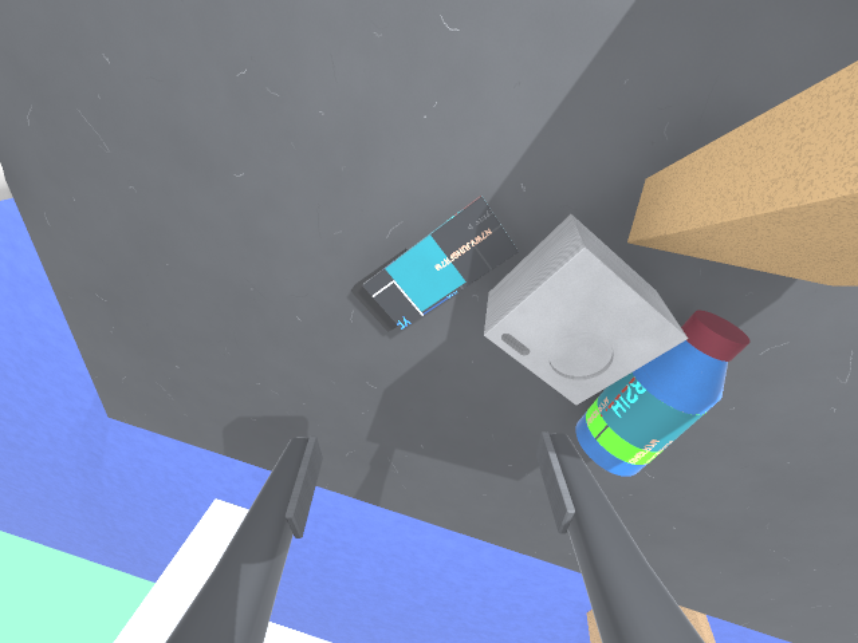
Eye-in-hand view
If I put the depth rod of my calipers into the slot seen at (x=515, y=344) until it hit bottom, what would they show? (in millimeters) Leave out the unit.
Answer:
9
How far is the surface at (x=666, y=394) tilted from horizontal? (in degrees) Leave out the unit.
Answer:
29
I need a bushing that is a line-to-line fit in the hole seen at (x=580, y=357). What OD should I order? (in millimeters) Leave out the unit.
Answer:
34
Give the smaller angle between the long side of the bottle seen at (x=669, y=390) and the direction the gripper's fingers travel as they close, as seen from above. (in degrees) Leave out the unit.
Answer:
73
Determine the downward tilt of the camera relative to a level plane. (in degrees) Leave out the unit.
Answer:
55
